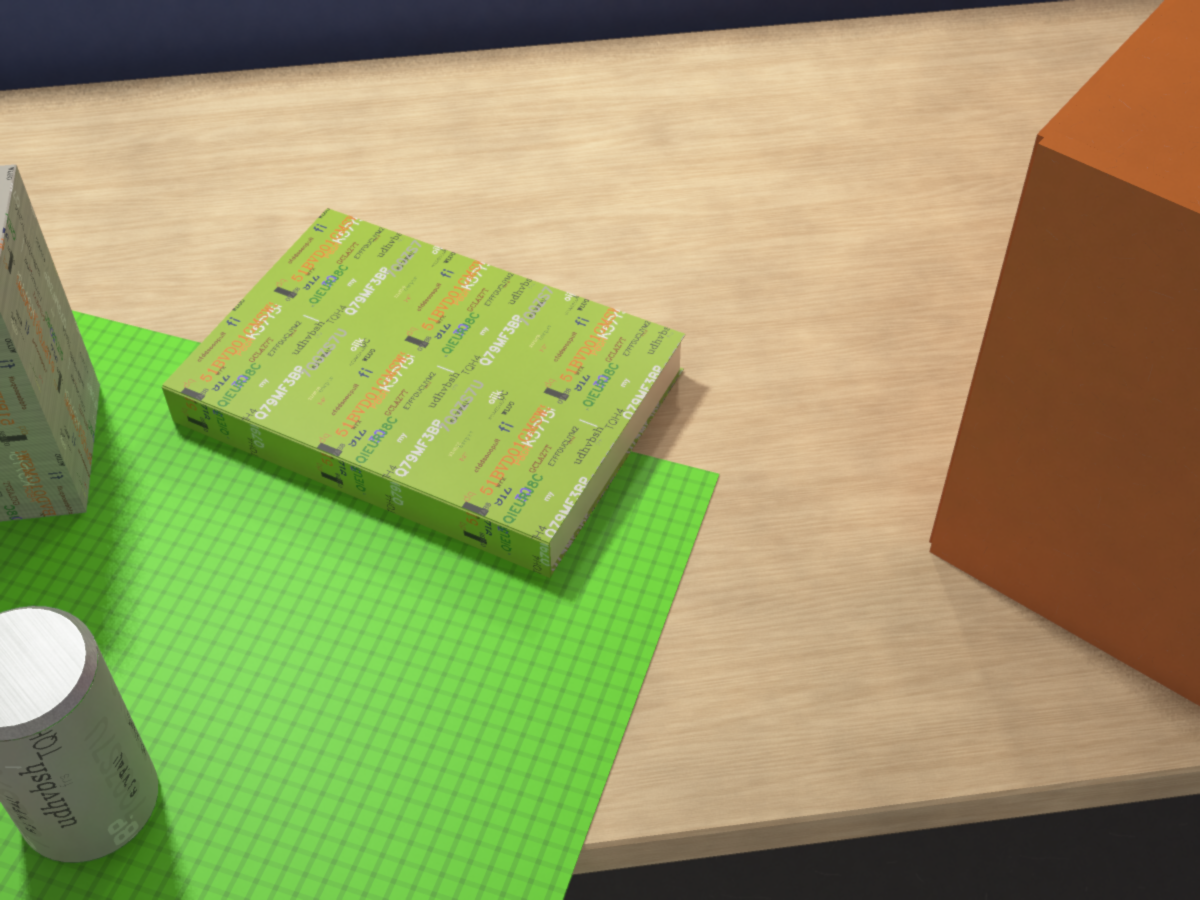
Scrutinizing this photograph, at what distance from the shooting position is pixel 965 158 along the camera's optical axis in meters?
1.042

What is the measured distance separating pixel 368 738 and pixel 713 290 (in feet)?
1.206

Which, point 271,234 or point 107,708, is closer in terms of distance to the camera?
point 107,708

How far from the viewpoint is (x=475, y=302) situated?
910 millimetres

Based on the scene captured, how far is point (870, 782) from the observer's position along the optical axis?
2.429 feet

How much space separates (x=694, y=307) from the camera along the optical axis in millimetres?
951

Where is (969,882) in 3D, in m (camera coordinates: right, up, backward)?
(0.378, -0.443, -1.566)

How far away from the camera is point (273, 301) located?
911mm

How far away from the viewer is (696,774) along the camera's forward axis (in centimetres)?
74.4

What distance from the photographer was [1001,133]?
1059mm

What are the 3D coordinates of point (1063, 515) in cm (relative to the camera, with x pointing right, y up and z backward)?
(22.5, -3.2, -74.3)

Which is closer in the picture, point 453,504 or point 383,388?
point 453,504

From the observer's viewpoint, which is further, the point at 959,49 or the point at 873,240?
the point at 959,49

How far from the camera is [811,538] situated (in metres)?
0.835

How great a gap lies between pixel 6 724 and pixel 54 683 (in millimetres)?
25

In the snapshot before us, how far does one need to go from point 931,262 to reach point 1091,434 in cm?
30.0

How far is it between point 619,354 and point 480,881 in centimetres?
31.5

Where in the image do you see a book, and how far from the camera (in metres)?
(431, 386), 0.866 metres
